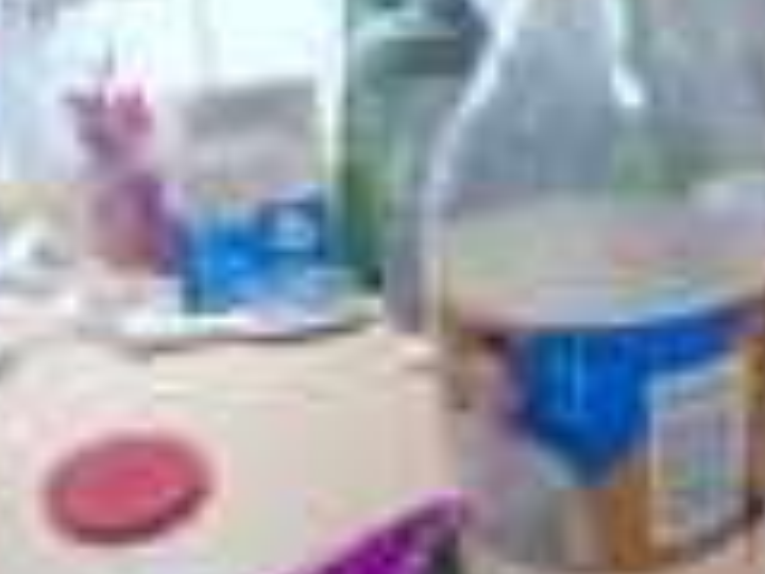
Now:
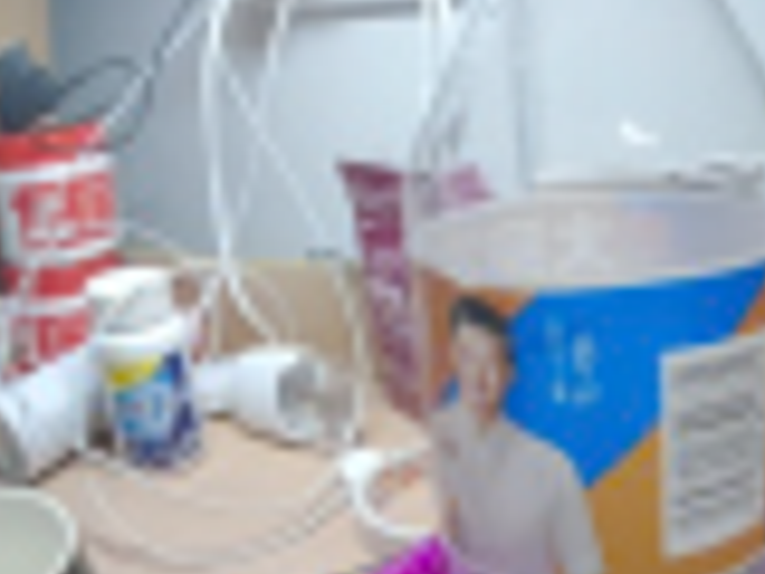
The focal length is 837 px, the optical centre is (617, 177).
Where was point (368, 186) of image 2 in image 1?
[86, 111]
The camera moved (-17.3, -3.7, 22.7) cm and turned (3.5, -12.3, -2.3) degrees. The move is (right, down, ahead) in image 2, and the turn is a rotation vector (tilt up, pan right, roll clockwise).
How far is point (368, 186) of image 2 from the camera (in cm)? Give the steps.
Same point in image 1: (86, 111)
Lens distortion: too large to triangulate
Depth: about 45.7 cm
